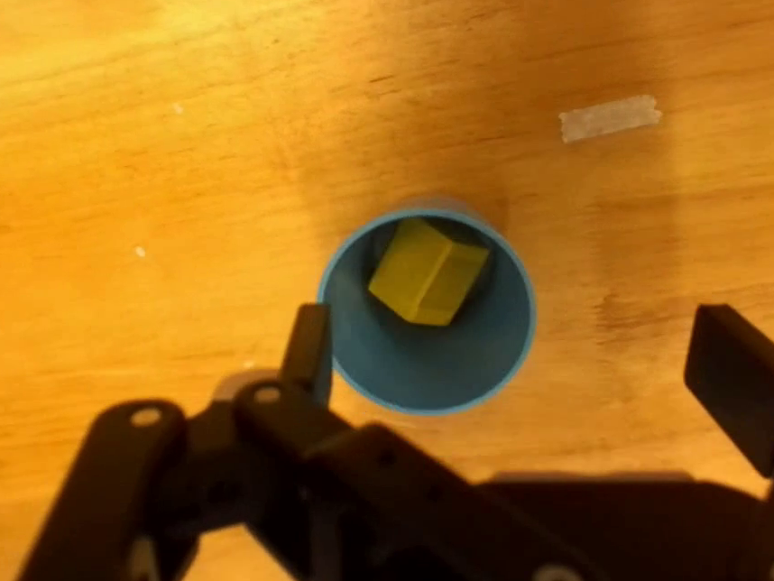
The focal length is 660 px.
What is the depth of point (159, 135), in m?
0.316
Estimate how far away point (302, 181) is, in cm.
31.5
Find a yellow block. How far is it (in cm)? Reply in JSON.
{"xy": [424, 275], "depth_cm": 28.5}
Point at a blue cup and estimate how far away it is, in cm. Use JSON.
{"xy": [438, 375], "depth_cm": 27.0}
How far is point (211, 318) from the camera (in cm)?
34.2
